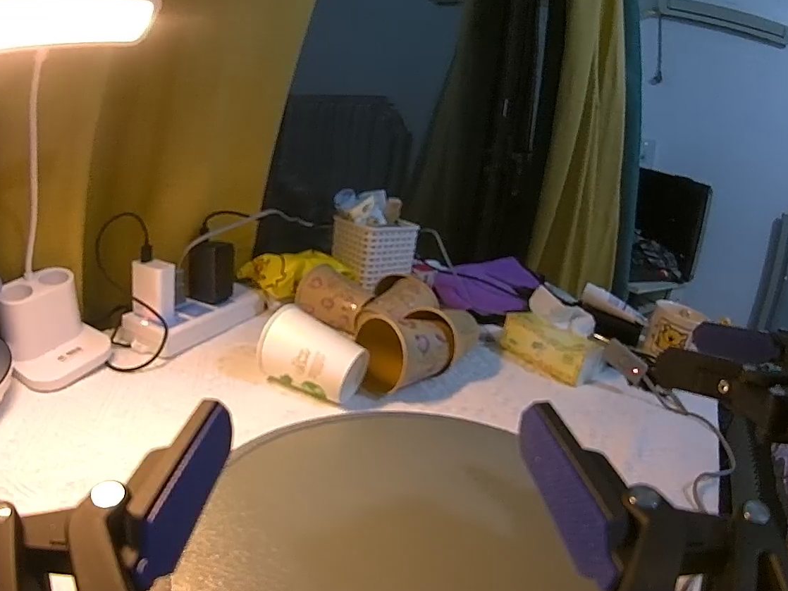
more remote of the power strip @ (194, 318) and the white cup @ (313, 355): The power strip
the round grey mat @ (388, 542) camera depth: 22.0 centimetres
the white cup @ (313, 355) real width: 6.2 centimetres
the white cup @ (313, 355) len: 9.5 centimetres
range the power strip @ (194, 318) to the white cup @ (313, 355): 15.5 centimetres
